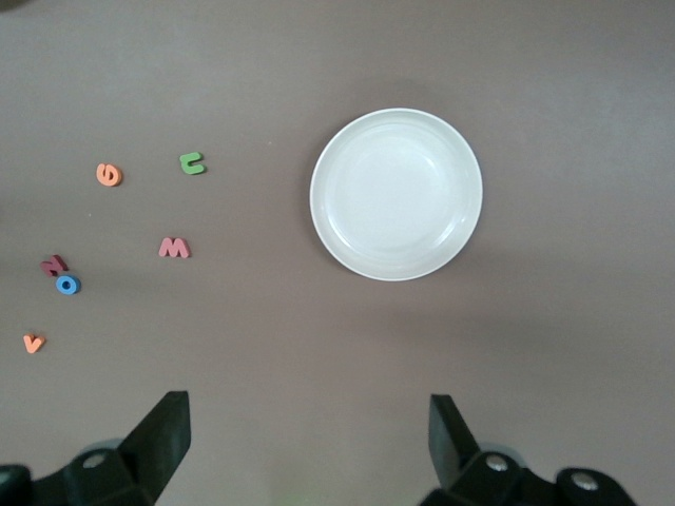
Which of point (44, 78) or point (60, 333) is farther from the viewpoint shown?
point (60, 333)

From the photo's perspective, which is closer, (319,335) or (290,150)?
(290,150)

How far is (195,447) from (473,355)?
41.4 cm

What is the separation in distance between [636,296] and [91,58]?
0.721 m

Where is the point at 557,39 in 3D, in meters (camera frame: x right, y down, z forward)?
(0.241, -0.239, 0.449)

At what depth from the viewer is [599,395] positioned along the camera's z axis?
1.832ft

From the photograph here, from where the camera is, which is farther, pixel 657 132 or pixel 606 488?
pixel 657 132

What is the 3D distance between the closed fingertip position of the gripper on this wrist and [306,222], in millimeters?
353

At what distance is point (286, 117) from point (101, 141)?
22.0 cm

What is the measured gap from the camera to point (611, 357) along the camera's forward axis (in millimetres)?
544

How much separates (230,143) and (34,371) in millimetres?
417

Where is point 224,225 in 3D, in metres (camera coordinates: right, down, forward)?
(-0.143, -0.036, 0.502)

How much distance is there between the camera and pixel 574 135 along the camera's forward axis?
18.68 inches

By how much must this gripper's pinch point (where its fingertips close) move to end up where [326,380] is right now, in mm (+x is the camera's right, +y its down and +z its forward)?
(-8, 111, 391)

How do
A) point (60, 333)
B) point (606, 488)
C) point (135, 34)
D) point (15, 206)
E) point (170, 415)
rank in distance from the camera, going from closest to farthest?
point (606, 488), point (170, 415), point (135, 34), point (15, 206), point (60, 333)

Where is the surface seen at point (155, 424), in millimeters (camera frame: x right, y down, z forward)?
(-57, 52, 124)

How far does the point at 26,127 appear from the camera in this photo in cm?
47.2

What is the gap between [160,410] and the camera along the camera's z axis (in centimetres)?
13.2

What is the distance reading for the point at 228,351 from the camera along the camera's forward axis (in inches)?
21.48

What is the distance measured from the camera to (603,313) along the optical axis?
52.8cm

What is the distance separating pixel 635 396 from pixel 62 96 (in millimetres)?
824

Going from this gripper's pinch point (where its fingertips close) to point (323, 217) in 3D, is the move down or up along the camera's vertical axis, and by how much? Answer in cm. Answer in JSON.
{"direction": "up", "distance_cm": 10.3}

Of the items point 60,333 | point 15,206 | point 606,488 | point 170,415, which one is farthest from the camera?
point 60,333

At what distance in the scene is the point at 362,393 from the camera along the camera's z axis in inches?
22.04

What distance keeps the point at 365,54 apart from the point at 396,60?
35 mm

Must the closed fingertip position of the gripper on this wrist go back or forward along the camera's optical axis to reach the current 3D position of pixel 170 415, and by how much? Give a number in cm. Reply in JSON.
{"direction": "back", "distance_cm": 3.2}

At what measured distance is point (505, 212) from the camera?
0.497 meters
